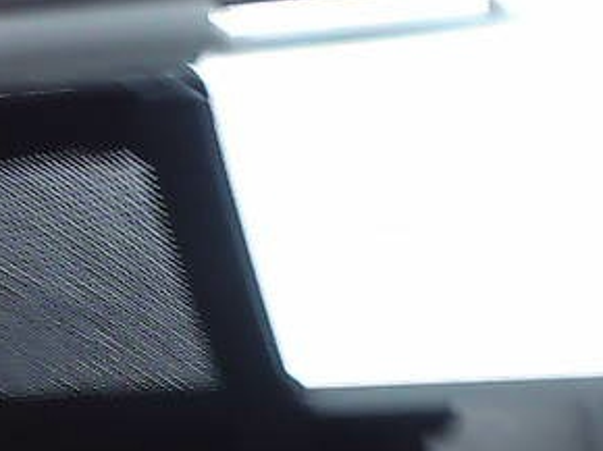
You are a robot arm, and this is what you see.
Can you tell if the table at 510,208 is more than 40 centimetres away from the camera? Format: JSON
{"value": true}
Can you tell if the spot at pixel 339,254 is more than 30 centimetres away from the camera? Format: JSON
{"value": true}
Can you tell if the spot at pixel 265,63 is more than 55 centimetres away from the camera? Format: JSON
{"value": true}
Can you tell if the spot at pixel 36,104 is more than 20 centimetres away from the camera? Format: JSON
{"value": true}
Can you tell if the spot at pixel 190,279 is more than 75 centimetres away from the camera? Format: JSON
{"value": false}
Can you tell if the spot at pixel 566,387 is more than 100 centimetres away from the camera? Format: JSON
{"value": false}
